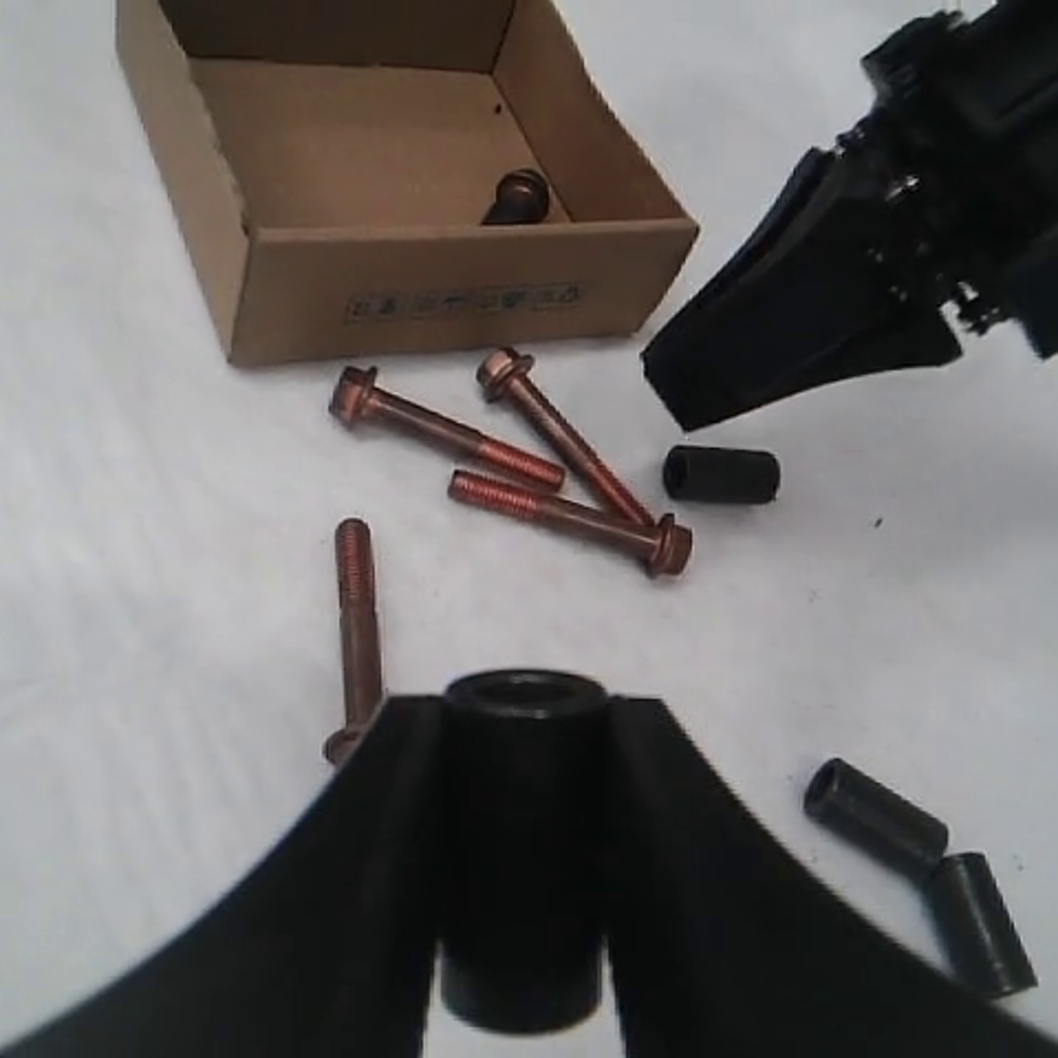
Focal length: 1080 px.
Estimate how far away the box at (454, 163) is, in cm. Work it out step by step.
Physical size: about 16.0 cm
Endpoints: (166, 185), (643, 149)
Apparent size = sqrt((643 - 166)^2 + (185 - 149)^2) = 478 px
Depth = focal length * physical size / apparent size = 1080 * 16.0 / 478 = 36.2 cm
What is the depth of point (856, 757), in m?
0.31
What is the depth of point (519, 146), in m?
0.43
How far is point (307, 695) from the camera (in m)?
0.27
